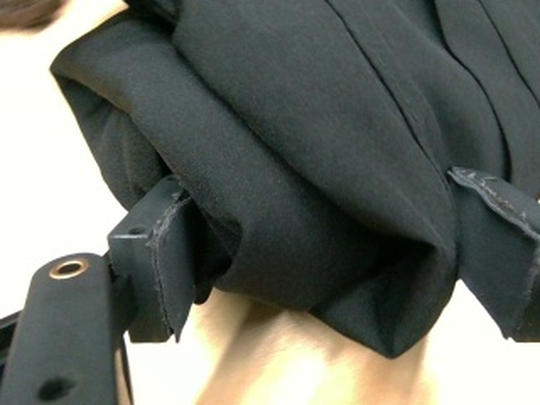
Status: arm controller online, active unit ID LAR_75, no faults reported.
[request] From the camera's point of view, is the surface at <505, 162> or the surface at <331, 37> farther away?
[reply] surface at <505, 162>
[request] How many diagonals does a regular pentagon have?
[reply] A regular pentagon has five diagonals.
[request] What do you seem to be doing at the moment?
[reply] Gripping or handling a dark garment or cloth
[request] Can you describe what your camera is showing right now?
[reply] A dark, folded piece of fabric fills most of the view, with several creases and pleats running across it. My two black gripper fingers are on either side of its lower part, and the surface behind is pale, with a tan patch below the fabric.
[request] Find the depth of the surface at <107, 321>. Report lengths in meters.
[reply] 0.061
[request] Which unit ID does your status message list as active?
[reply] LAR_75
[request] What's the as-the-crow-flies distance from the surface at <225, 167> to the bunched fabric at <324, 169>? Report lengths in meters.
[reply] 0.021
